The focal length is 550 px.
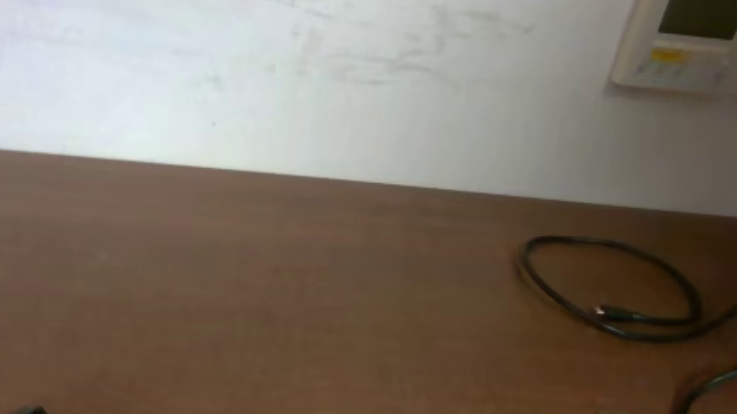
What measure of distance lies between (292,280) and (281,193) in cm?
16.5

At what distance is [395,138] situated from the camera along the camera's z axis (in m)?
0.621

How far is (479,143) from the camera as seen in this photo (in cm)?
63.4

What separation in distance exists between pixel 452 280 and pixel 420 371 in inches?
4.88

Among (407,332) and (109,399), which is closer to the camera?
(109,399)

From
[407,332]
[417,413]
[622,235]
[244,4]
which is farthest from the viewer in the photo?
[622,235]

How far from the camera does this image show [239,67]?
0.570 meters

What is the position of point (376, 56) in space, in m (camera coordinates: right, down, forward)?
(0.007, -0.156, 0.580)

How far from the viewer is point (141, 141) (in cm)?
59.4

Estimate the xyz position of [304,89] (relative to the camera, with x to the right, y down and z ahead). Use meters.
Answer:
(-0.069, -0.125, 0.587)

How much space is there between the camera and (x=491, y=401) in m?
0.346

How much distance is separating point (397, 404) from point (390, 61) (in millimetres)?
373

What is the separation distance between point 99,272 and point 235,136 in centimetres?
24.3

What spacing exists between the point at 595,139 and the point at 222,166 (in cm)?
42.5

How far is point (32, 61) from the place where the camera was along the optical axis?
0.545m

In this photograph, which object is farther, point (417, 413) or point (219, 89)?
point (219, 89)

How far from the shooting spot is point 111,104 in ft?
1.879

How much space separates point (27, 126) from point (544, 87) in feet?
1.853

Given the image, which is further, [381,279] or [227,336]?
[381,279]

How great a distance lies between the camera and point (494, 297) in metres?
0.459

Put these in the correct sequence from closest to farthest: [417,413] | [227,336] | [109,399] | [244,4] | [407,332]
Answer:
[109,399] < [417,413] < [227,336] < [407,332] < [244,4]

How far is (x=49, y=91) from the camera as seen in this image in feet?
1.837

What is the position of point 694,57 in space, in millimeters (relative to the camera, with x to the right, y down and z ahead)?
(338, -155, 605)
